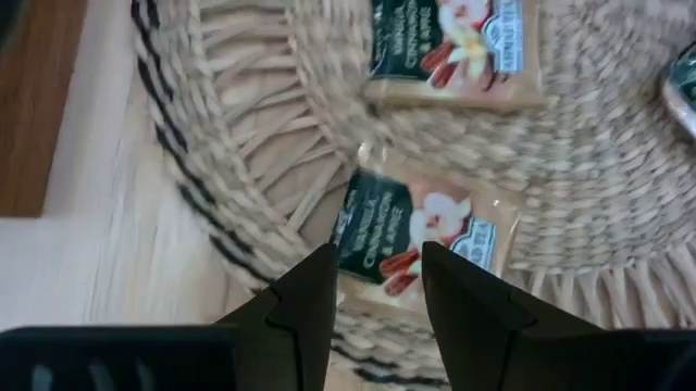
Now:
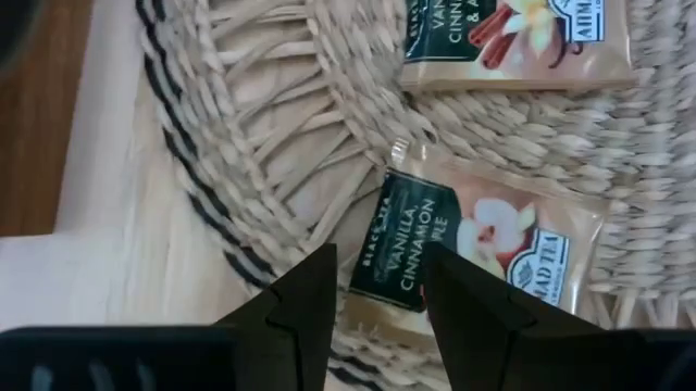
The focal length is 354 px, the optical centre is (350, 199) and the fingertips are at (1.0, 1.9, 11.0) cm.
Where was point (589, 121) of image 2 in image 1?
[513, 134]
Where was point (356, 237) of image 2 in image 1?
[327, 222]
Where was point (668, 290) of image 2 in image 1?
[567, 267]
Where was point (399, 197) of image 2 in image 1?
[364, 190]
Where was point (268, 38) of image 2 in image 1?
[253, 51]
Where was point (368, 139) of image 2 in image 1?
[338, 141]
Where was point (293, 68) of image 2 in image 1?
[274, 78]
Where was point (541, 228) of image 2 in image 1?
[475, 217]
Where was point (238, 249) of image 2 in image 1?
[223, 233]
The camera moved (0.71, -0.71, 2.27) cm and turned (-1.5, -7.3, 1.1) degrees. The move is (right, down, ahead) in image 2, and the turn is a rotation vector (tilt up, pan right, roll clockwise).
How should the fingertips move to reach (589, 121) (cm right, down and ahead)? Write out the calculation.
Same point in image 1: (513, 134)
Lens distortion: small, but the point shifts too little to triangulate reliably
Depth ≈ 12.2 cm
Right of the camera ≈ 8.4 cm
Down from the camera ≈ -2.8 cm
From the fingertips = (right, down, depth) - fingertips = (8.4, -2.8, 12.2) - (1.0, 1.9, 11.0) = (7.4, -4.7, 1.2) cm
Is that point where the fingertips would close? no
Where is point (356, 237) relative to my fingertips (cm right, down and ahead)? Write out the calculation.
Same point in image 1: (327, 222)
Lens distortion: small
Without the rotation = (327, 222) rotated by (1.5, 7.3, -1.1) degrees = (373, 213)
Parallax in y = 213 - 237 = -24 px
Pixels from centre = 213 - 199 = 14 px
Depth = (focal length · move down - pixels from centre · move ahead) / parallax = (354 · (-0.71) - 14 · 2.27) / (-24) = (-251.34 - 31.78) / (-24) = -283.12 / (-24) = 11.8 cm
Right of the camera = (x - centre x) · depth / focal length = (356 - 350) · 11.8 / 354 = 0.2 cm
Down from the camera = (y - centre y) · depth / focal length = (237 - 199) · 11.8 / 354 = 1.3 cm
From the fingertips = (right, down, depth) - fingertips = (0.2, 1.3, 11.8) - (1.0, 1.9, 11.0) = (-0.8, -0.6, 0.8) cm
Is that point where the fingertips would close? maybe
